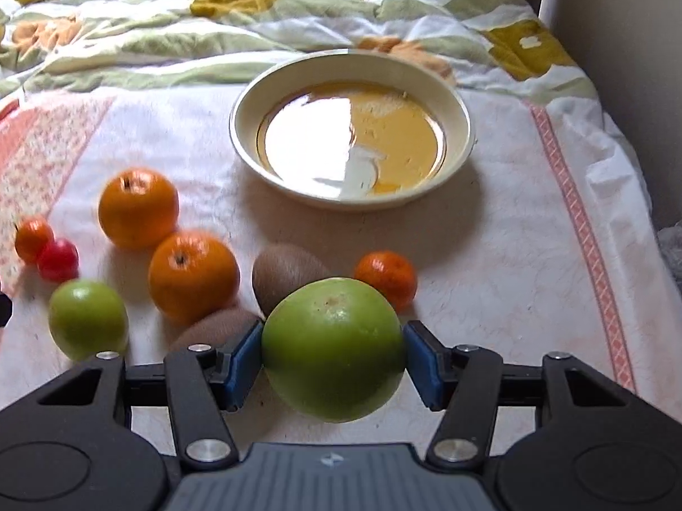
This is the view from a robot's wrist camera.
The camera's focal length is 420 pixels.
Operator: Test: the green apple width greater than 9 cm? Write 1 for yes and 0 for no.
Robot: 0
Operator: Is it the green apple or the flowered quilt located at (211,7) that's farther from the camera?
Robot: the flowered quilt
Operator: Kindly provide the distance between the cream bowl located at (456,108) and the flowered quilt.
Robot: 79.3 cm
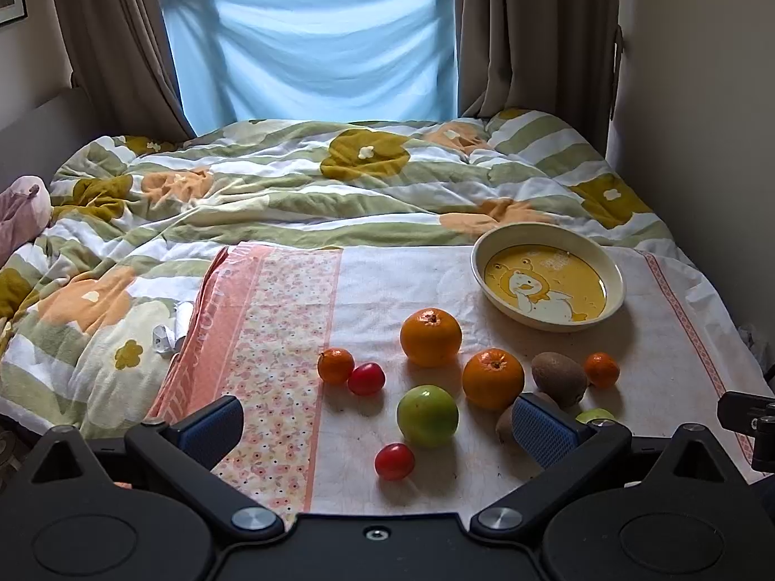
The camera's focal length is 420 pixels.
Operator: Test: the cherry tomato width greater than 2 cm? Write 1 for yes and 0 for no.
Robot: 1
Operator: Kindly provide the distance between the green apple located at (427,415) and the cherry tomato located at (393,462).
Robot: 4.7 cm
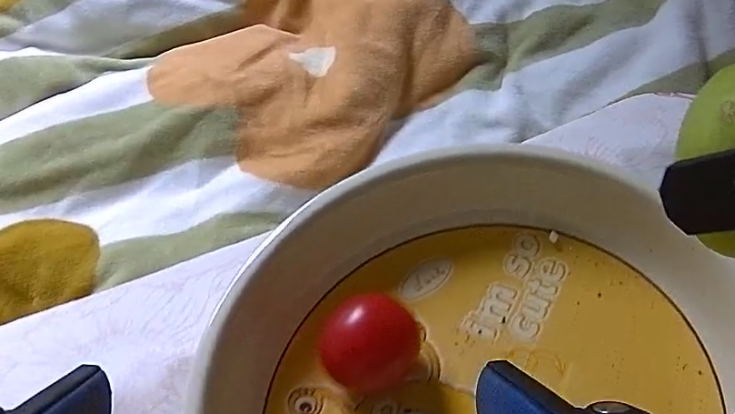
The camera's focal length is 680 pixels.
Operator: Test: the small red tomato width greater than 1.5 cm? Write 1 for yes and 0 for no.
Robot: 1
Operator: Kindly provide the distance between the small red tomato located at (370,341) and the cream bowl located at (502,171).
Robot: 8.2 cm
